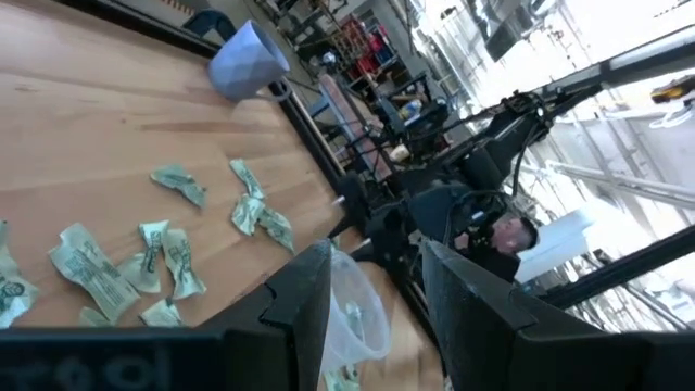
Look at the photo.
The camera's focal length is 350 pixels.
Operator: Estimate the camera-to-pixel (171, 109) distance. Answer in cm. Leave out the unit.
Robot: 39.2
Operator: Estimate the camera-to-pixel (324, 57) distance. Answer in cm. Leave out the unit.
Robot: 445.8
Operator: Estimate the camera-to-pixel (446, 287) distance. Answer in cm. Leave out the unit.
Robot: 8.7
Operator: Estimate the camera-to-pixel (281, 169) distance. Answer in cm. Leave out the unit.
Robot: 56.9
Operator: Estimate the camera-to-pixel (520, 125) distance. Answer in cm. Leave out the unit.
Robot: 54.1
